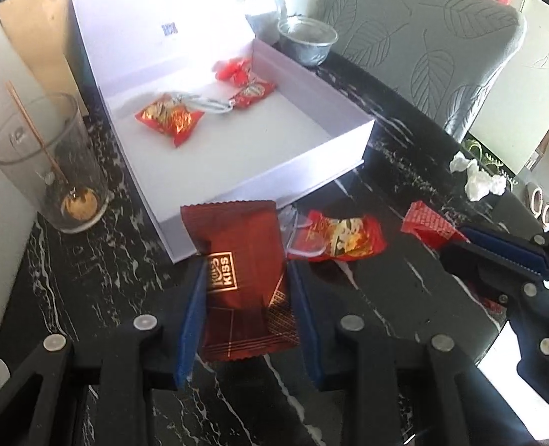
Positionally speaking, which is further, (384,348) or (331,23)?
(331,23)

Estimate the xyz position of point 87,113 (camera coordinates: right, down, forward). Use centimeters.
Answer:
(-25.2, -14.2, 33.7)

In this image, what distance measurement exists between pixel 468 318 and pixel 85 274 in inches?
13.67

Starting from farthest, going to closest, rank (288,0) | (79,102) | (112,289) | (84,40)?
(288,0), (79,102), (84,40), (112,289)

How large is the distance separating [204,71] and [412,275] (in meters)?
0.35

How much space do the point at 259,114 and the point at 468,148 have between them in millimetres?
1555

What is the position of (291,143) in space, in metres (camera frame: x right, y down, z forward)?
(0.019, -0.088, 0.333)

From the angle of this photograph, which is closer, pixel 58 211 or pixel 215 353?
pixel 215 353

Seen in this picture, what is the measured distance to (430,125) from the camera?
38.0 cm

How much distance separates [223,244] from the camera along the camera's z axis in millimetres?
121

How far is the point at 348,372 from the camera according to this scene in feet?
0.23

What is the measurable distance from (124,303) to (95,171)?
11.9 cm

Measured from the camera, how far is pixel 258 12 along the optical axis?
0.37 m

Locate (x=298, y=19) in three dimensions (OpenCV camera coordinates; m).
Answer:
(0.047, -0.332, 0.424)

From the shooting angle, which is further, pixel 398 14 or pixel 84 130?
pixel 398 14

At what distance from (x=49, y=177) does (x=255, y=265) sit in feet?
0.59

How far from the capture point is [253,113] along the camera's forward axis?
35.7 cm

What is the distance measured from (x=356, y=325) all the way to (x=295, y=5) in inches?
98.69

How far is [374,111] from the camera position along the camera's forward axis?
384 mm

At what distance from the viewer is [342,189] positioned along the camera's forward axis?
305 millimetres

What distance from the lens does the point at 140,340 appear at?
0.07 metres

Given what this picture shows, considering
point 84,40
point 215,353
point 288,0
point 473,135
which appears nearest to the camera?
point 215,353

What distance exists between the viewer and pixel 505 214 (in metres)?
0.30
